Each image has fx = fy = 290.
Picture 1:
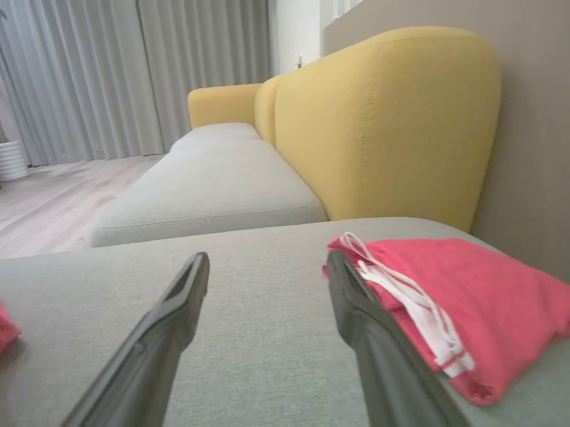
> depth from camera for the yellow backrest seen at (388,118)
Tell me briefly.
Looks like 1.9 ft.
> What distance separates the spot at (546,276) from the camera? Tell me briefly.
The camera is 1.0 ft from the spot at (546,276).
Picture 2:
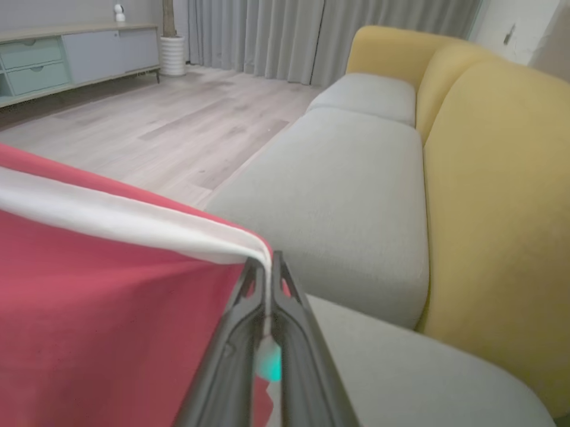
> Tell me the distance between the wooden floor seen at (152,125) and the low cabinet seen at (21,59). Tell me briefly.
They're about 2.8 ft apart.
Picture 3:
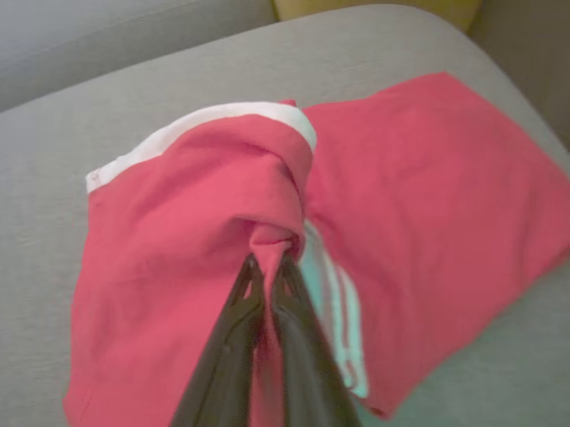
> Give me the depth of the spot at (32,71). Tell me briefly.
It's about 1.4 ft away.
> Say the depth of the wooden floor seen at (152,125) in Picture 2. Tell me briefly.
Maybe 6.7 ft.
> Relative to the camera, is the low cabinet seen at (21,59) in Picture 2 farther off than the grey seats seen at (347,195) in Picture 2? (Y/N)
Y
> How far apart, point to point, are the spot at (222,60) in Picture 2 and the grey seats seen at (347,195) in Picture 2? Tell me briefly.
They're about 12.0 ft apart.
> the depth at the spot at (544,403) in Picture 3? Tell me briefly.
Approximately 0.5 ft.
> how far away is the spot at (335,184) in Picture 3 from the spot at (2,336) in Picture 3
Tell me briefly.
About 0.8 ft apart.
